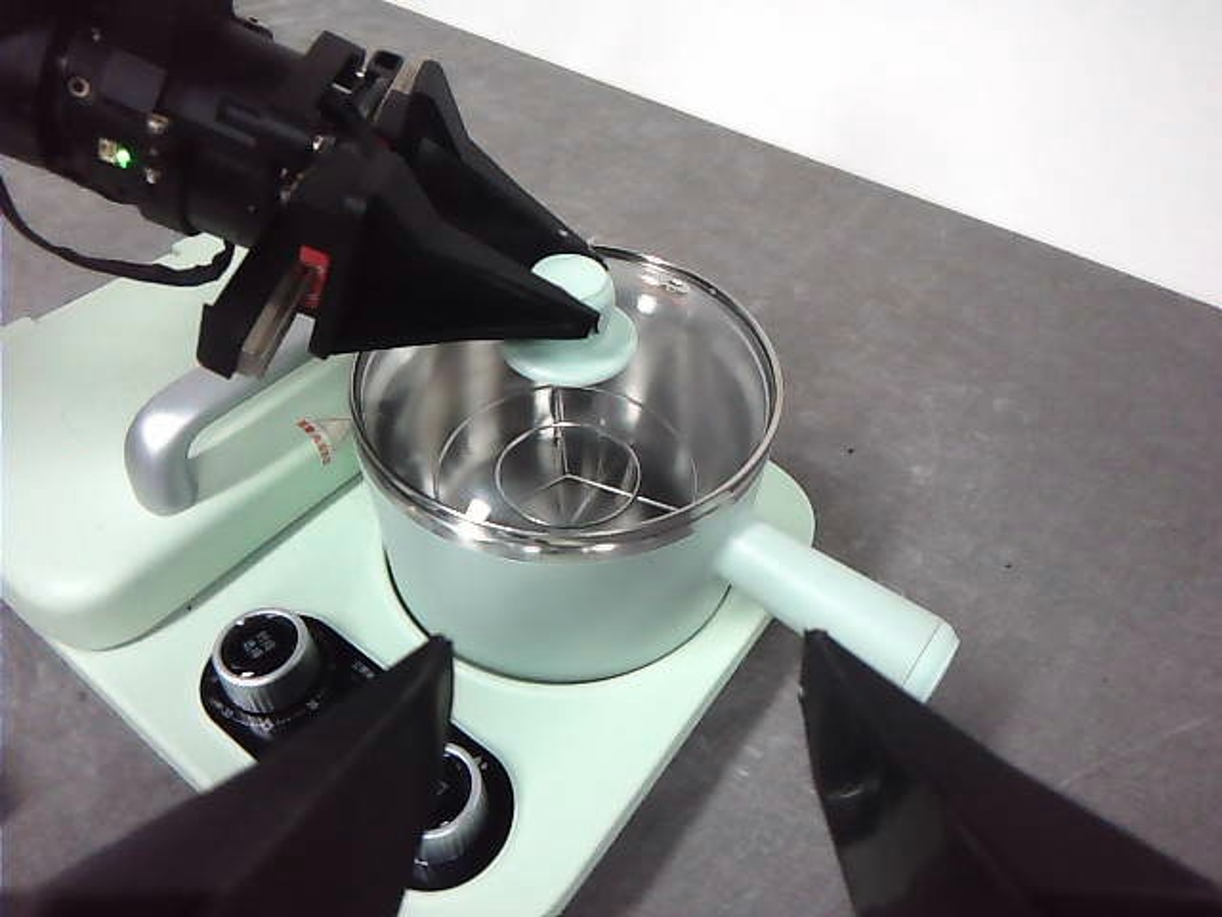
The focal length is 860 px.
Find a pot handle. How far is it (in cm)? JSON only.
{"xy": [808, 591], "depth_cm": 29.2}
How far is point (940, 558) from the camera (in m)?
0.449
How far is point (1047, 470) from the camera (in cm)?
49.7
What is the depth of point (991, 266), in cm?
63.4
